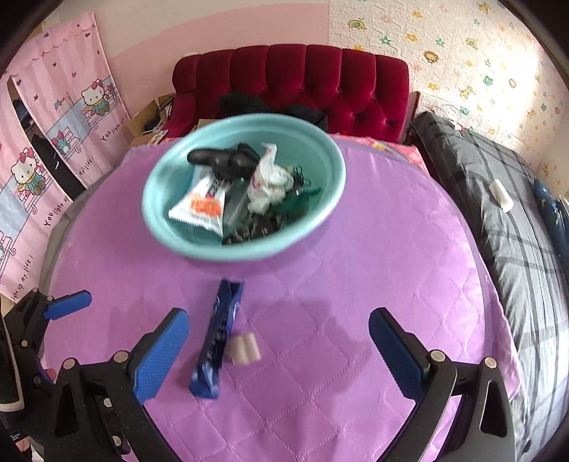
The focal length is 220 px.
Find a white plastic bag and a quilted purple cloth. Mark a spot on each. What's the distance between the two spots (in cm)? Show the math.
White plastic bag: pixel (271, 182), depth: about 26.8 cm
Quilted purple cloth: pixel (320, 395), depth: about 20.3 cm
Difference in the image plane: about 25.6 cm
Depth difference = 26.8 - 20.3 = 6.5 cm
Distance = sqrt(difference in the image plane^2 + depth difference^2) = sqrt(25.6^2 + 6.5^2) = 26.4 cm
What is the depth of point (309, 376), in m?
0.217
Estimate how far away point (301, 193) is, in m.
0.286
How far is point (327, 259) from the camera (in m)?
0.290
